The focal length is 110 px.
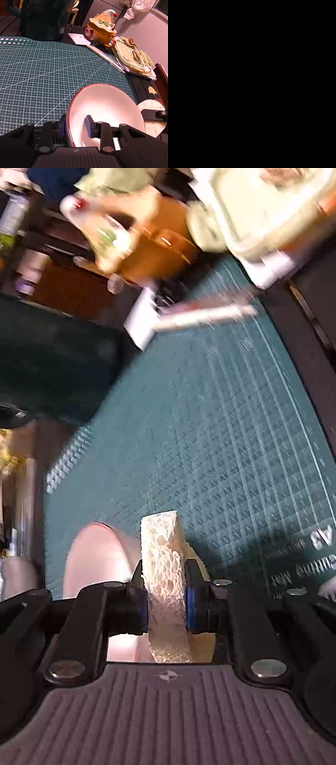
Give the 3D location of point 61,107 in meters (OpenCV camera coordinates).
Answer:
(-0.038, 0.039, 0.176)

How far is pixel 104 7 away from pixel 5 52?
62.84 inches

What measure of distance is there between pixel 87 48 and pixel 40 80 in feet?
0.63

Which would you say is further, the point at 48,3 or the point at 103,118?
the point at 48,3

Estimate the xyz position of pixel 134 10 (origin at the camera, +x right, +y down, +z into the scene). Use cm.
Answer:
(67.3, -96.9, 106.9)

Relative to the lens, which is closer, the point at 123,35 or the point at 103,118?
the point at 103,118

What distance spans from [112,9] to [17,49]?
5.344ft

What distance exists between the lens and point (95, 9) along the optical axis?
1.29 meters

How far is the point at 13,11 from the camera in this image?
20.2 centimetres

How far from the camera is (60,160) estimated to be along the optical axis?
4.6 centimetres

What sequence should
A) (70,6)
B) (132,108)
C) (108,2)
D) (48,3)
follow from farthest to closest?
(108,2) → (70,6) → (48,3) → (132,108)

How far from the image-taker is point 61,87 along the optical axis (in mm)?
200

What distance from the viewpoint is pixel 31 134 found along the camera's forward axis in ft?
0.24

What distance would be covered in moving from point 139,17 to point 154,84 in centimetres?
126.9

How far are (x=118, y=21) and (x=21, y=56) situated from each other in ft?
5.73

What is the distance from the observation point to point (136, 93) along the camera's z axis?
0.954ft

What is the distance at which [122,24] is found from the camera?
1.43 m

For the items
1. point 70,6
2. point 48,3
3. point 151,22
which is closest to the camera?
point 48,3

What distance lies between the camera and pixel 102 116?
161mm

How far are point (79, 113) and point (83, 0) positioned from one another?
1261mm

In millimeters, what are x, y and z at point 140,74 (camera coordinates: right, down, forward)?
(203, -37, 354)

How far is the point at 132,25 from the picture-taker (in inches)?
50.16
